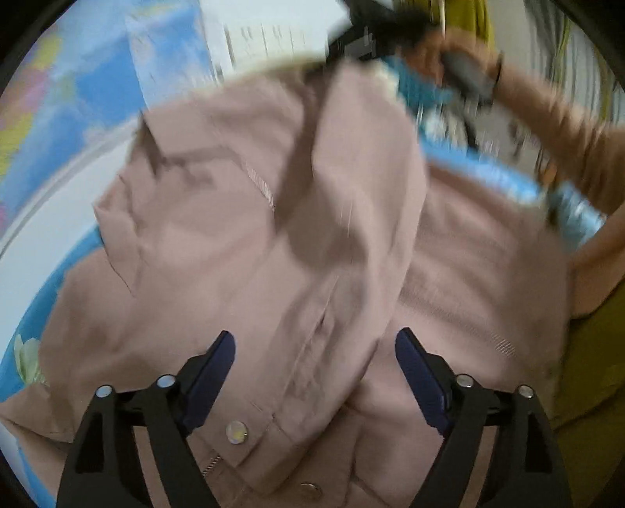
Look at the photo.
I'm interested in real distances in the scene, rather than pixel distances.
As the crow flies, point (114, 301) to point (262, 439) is 7.9 inches.
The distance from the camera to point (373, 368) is 5.3 inches.
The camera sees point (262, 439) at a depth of 4.7 inches.
